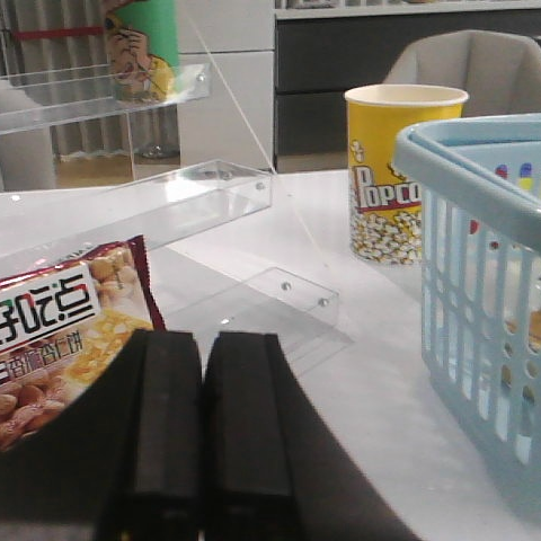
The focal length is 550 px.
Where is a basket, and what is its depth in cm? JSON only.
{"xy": [489, 175], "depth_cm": 28.6}
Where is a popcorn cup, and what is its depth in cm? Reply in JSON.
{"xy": [383, 197], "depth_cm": 57.8}
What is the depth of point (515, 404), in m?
0.31
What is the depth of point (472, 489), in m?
0.33
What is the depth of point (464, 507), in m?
0.32
